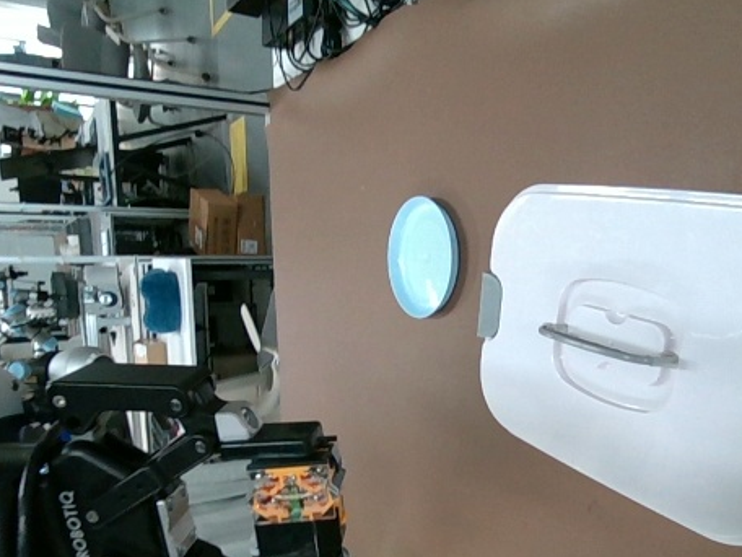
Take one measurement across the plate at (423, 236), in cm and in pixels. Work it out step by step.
Physical size ≈ 18.1 cm
Opposite edges: (423, 197), (423, 316)
Apparent size = 316 - 197 = 119 px
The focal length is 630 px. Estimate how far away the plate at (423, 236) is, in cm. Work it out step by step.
Depth = focal length × physical size / apparent size = 630 × 18.1 / 119 = 95.8 cm
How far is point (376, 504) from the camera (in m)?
1.212
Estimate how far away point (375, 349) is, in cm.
116.3
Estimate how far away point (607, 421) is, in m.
0.511
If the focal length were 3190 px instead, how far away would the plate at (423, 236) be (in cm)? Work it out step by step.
Depth = focal length × physical size / apparent size = 3190 × 18.1 / 119 = 485.2 cm
